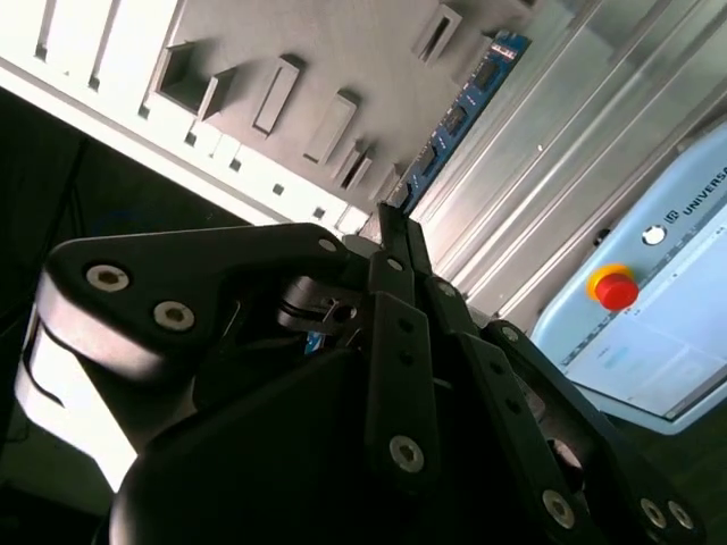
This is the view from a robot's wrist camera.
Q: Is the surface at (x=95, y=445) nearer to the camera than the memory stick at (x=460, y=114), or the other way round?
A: the surface at (x=95, y=445)
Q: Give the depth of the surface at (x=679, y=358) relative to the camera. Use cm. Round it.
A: approximately 42 cm
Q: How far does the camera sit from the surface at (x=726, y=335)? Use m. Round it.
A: approximately 0.41 m
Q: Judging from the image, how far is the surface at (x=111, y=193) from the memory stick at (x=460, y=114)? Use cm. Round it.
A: approximately 130 cm
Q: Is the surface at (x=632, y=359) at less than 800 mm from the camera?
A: yep
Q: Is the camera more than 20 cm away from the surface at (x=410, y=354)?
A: nope
